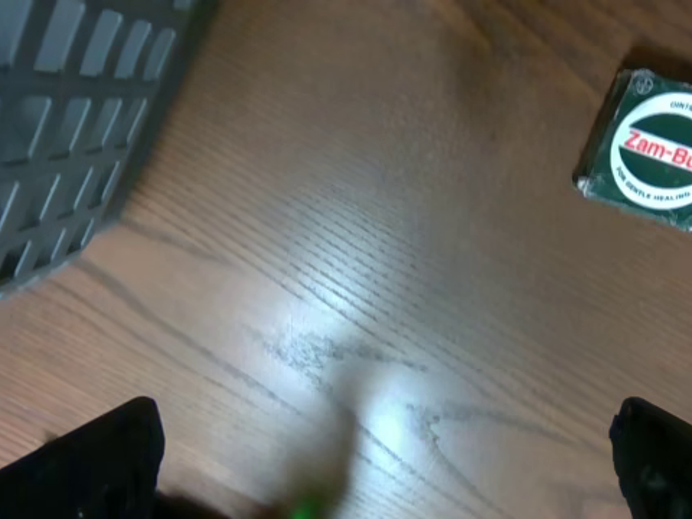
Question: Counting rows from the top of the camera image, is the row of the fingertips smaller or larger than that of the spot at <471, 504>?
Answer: Smaller.

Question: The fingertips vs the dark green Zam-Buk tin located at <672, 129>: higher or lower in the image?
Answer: Lower.

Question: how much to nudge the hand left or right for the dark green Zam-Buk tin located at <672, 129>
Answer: Right by 14.1 cm.

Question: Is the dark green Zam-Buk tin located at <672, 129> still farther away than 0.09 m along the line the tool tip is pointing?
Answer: Yes.

